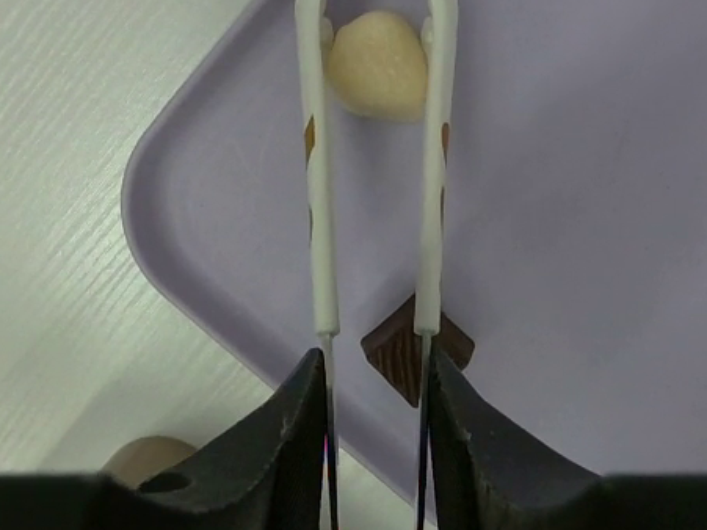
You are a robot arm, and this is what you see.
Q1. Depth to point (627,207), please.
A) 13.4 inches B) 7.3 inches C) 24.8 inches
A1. B) 7.3 inches

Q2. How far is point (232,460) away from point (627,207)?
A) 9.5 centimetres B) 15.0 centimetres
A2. B) 15.0 centimetres

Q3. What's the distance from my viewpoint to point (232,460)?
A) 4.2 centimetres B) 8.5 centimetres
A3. B) 8.5 centimetres

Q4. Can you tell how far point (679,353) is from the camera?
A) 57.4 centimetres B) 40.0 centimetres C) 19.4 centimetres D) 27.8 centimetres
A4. C) 19.4 centimetres

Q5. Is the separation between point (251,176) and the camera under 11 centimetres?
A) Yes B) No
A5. B) No

